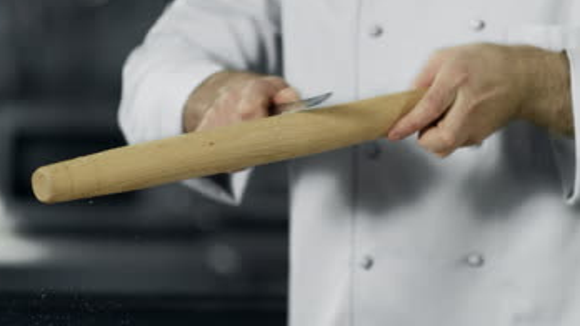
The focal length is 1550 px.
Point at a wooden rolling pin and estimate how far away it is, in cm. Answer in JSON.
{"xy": [224, 150], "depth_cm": 134.8}
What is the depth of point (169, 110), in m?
1.69
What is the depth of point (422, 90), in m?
1.45
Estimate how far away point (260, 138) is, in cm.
136.6
